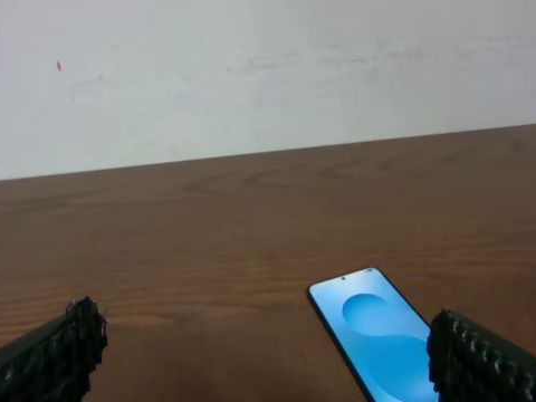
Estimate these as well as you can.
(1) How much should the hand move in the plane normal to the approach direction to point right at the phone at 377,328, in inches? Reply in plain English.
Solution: The in-plane displacement from the gripper axis to the phone at 377,328 amounts to 3.6 in to the right and 5.8 in down.
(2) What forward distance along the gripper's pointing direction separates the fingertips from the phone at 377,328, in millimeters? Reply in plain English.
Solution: To be level with the phone at 377,328, the gripper must still advance 144 mm.
